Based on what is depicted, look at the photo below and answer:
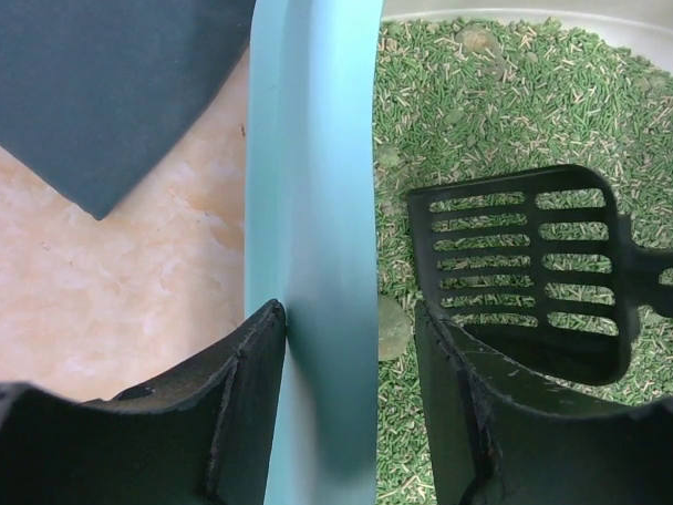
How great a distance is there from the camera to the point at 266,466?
4.53 inches

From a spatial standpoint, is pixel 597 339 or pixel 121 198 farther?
pixel 121 198

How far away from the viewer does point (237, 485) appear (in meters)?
0.09

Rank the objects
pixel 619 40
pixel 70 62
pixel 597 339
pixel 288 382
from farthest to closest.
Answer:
pixel 619 40
pixel 70 62
pixel 597 339
pixel 288 382

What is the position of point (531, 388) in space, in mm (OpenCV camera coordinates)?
(35, 25, 77)

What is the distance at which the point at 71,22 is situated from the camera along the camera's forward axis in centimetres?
23.2

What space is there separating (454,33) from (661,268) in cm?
17.6

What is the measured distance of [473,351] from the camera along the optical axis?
98 millimetres

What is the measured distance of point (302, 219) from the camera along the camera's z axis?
123 mm

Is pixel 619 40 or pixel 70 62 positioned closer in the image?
pixel 70 62

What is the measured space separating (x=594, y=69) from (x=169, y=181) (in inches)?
10.83

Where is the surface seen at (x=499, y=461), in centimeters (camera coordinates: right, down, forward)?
(2.5, 3.2, 6.5)

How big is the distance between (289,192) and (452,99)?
16.5 centimetres

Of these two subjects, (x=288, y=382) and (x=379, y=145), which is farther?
(x=379, y=145)

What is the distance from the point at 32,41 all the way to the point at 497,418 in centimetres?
28.5

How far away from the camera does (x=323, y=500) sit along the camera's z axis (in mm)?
118

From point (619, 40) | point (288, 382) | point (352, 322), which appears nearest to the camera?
point (352, 322)

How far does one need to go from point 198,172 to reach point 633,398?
0.30 m

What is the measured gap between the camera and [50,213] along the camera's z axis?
10.14 inches

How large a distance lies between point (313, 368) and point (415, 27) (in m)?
0.22

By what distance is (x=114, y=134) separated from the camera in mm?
240

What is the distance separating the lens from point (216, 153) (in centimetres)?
26.5

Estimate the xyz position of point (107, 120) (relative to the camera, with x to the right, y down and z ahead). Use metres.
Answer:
(-0.125, -0.072, 0.238)
